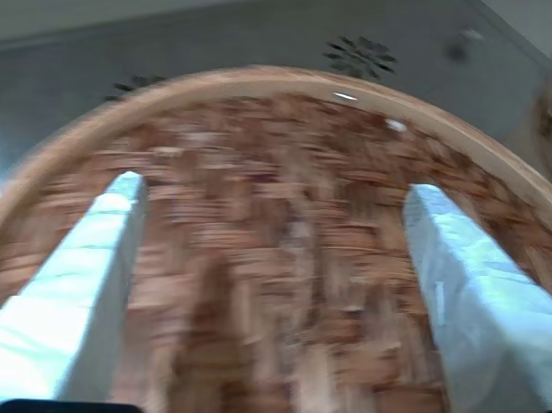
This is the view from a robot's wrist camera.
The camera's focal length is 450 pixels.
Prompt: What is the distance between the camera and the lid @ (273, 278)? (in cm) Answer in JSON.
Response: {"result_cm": 18.0}

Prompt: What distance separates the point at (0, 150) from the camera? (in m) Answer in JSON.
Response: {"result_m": 0.426}

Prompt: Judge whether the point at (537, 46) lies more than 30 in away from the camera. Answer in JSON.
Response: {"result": false}

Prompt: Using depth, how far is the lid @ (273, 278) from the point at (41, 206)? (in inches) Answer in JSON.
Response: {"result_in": 4.2}

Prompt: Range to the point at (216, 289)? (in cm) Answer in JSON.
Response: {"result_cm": 17.5}

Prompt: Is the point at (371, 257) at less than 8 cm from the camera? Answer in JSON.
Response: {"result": false}

